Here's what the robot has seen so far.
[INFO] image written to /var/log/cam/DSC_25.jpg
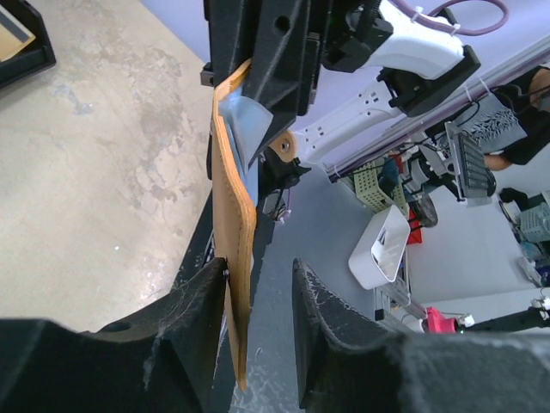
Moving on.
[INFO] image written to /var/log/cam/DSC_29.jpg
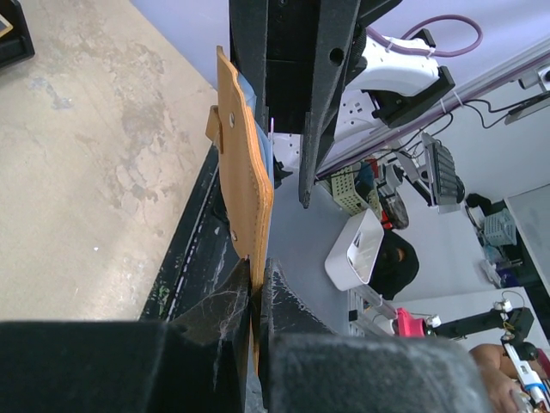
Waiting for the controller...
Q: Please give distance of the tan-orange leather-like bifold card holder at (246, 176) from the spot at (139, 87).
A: 0.613m
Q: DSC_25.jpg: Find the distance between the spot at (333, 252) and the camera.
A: 0.859m.
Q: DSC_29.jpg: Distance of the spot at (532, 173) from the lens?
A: Roughly 2.661m.
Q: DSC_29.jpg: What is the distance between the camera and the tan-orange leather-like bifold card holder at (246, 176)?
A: Looks like 0.124m.
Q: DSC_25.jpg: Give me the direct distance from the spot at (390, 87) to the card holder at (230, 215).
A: It comes to 0.465m.
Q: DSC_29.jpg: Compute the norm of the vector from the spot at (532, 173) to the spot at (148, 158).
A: It comes to 3.081m.
